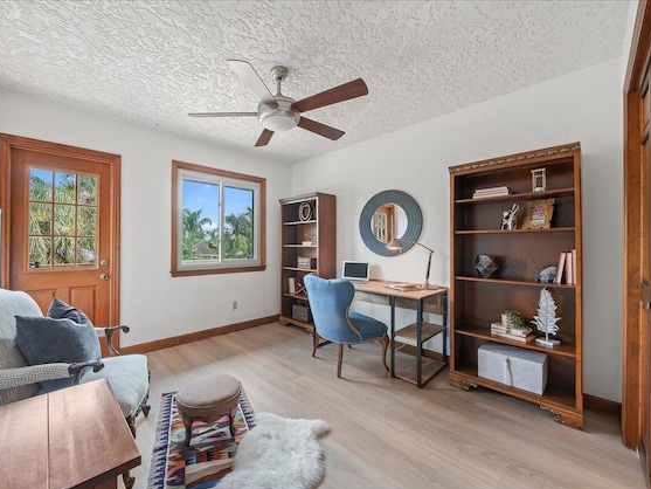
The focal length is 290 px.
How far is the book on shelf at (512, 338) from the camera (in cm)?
220.4
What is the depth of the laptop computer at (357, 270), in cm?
354.1
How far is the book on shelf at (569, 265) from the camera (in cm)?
204.3
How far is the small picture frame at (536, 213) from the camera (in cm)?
219.9
